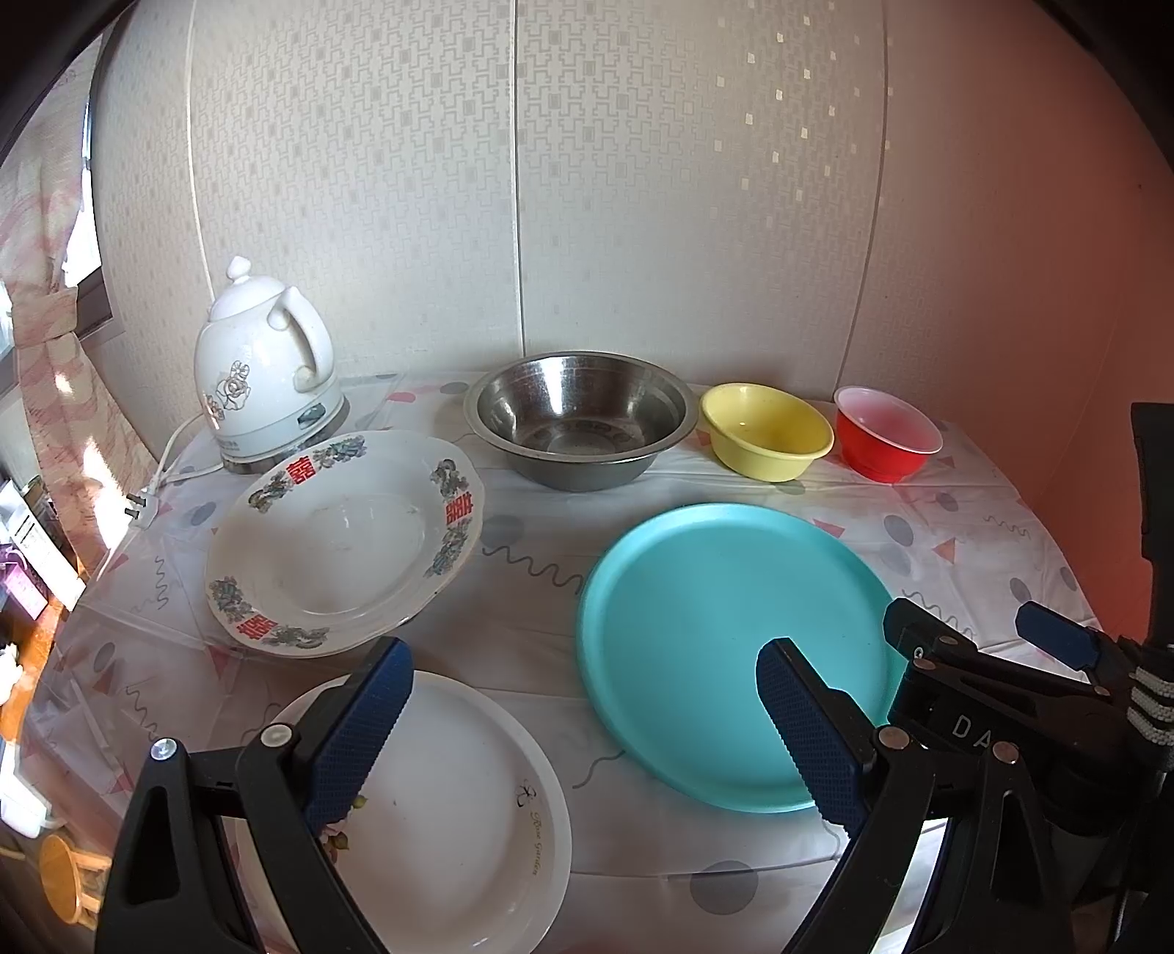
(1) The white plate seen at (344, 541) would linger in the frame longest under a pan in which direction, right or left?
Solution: Left
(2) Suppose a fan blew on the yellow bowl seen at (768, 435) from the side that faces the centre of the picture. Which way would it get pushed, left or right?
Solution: Right
